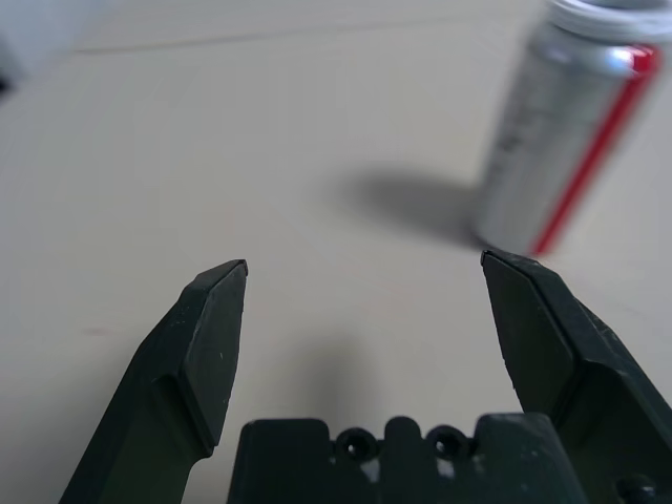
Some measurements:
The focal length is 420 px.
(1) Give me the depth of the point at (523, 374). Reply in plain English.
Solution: 10.0 centimeters, roughly.
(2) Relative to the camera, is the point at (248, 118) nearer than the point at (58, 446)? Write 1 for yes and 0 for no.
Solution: 0
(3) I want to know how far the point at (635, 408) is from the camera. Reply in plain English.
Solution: 6.9 centimeters from the camera.
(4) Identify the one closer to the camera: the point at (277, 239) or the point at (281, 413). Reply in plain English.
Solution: The point at (281, 413), I think.
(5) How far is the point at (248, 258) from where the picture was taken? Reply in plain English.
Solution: About 25.8 centimeters.
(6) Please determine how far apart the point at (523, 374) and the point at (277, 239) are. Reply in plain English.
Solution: I get 19.2 centimeters.
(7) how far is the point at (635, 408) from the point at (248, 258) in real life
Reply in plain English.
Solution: Approximately 21.9 centimeters.
